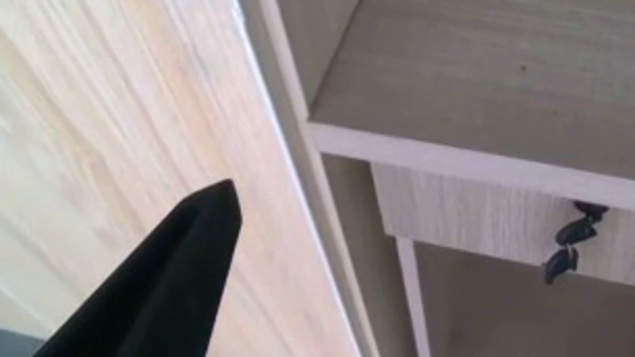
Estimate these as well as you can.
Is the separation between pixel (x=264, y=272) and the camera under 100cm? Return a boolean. true
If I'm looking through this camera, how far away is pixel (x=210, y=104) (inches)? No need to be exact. The depth is 16in.
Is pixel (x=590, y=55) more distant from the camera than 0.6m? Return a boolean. false
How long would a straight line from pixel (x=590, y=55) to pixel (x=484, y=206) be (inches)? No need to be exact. roughly 5in
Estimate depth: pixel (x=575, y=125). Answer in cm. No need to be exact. It's roughly 37cm from the lens.
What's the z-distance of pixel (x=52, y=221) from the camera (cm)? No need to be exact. It's about 62cm away.
